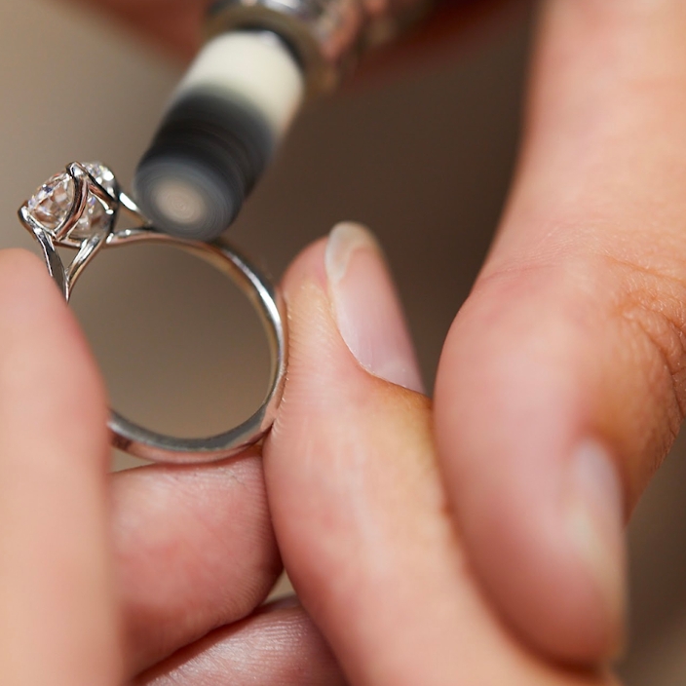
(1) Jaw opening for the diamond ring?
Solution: 1.6 centimetres
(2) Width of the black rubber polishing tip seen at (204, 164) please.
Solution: 0.8 centimetres
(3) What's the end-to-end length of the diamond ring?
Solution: 2.6 centimetres
